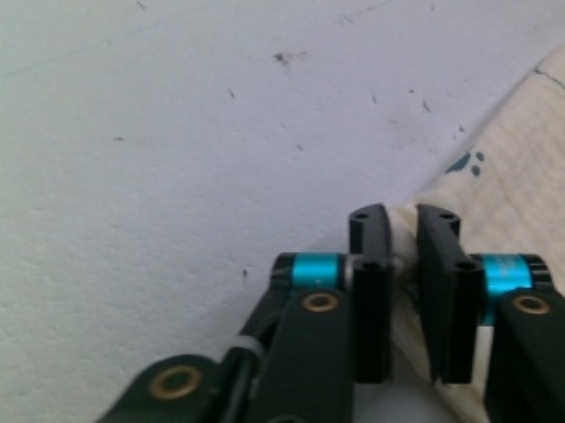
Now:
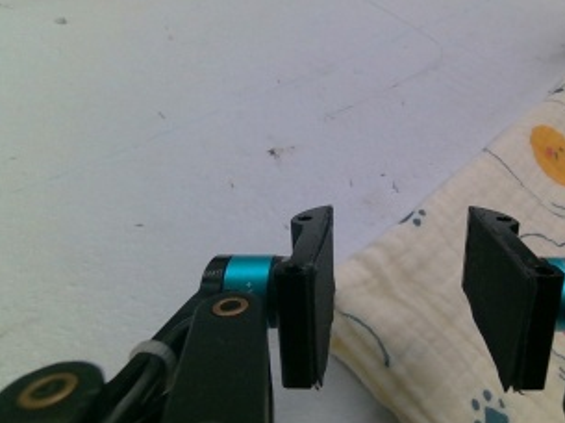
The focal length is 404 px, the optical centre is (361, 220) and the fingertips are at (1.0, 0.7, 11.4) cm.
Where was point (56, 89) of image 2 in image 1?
out of view
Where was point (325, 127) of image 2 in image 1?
[341, 30]
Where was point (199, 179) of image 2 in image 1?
[191, 85]
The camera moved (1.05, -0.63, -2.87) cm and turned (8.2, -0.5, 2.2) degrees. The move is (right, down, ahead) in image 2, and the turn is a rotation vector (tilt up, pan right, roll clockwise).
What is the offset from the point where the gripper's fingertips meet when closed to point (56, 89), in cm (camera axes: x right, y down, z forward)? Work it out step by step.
In image 1: out of view, so can't triangulate
Estimated depth ≈ 19.0 cm
Right of the camera ≈ -14.5 cm
Down from the camera ≈ -6.2 cm
Offset = (right, down, depth) − fingertips = (-14.5, -6.2, 19.0) − (1.0, 0.7, 11.4) = (-15.5, -6.9, 7.6) cm
Between the fingers? no
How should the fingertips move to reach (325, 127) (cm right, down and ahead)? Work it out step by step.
In image 1: (341, 30)
Lens distortion: small
With the camera's turn undone = (341, 30) rotated by (-8.2, 0.5, -2.2) degrees = (340, 97)
Shift in y = 97 − 127 = -30 px
Pixels from centre = 97 − 220 = -123 px
Depth = (focal length × move down − pixels from centre × move ahead) / shift = (404 × (-0.63) − (-123) × (-2.87)) / (-30) = (-254.52 − 353.01) / (-30) = -607.53 / (-30) = 20.3 cm
Right of the camera = (x − centre x) × depth / focal length = (325 − 361) × 20.3 / 404 = -1.8 cm
Down from the camera = (y − centre y) × depth / focal length = (127 − 220) × 20.3 / 404 = -4.7 cm
Offset = (right, down, depth) − fingertips = (-1.8, -4.7, 20.3) − (1.0, 0.7, 11.4) = (-2.8, -5.4, 8.9) cm
Between the fingers? no
